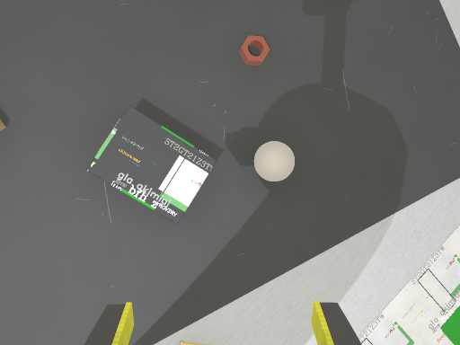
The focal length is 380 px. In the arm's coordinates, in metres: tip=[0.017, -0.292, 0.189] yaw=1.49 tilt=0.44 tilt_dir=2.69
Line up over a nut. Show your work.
Nut: pixel (257, 43)
Going straight down, the gripper lands at: (181, 234)
Error right in the image: about 0.077 m
Error up in the image: about 0.193 m
Image right, in the arm's axes = (cos(yaw), sin(yaw)) = (cos(1.49), sin(1.49)) = (0.081, 0.997)
Image up, in the arm's axes = (-sin(yaw), cos(yaw)) = (-0.997, 0.081)
Move = error right * image right + error up * image up = 0.077 * (0.081, 0.997) + 0.193 * (-0.997, 0.081) = (-0.186, 0.092) m
Target = tip + move = (0.017, -0.292) + (-0.186, 0.092) = (-0.169, -0.200) m
Distance to move = sqrt((-0.186)^2 + 0.092^2) = 0.208 m
Lined up already (within 0.02 m)? 0.208 >= 0.02, so no
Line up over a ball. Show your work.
Ball: pixel (274, 161)
Going straight down, the gripper lands at: (181, 234)
Error right in the image: about 0.084 m
Error up in the image: about 0.070 m
Image right, in the arm's axes = (cos(yaw), sin(yaw)) = (cos(1.49), sin(1.49)) = (0.081, 0.997)
Image up, in the arm's axes = (-sin(yaw), cos(yaw)) = (-0.997, 0.081)
Move = error right * image right + error up * image up = 0.084 * (0.081, 0.997) + 0.070 * (-0.997, 0.081) = (-0.063, 0.089) m
Target = tip + move = (0.017, -0.292) + (-0.063, 0.089) = (-0.046, -0.203) m
Distance to move = sqrt((-0.063)^2 + 0.089^2) = 0.109 m
Lined up already (within 0.02 m)? 0.109 >= 0.02, so no
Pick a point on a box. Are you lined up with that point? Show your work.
Box: pixel (152, 164)
Going straight down, the gripper lands at: (181, 234)
Error right in the image: about -0.028 m
Error up in the image: about 0.066 m
Image right, in the arm's axes = (cos(yaw), sin(yaw)) = (cos(1.49), sin(1.49)) = (0.081, 0.997)
Image up, in the arm's axes = (-sin(yaw), cos(yaw)) = (-0.997, 0.081)
Move = error right * image right + error up * image up = -0.028 * (0.081, 0.997) + 0.066 * (-0.997, 0.081) = (-0.068, -0.023) m
Target = tip + move = (0.017, -0.292) + (-0.068, -0.023) = (-0.051, -0.315) m
Distance to move = sqrt((-0.068)^2 + (-0.023)^2) = 0.072 m
Lined up (within 0.02 m)? 0.072 >= 0.02, so no
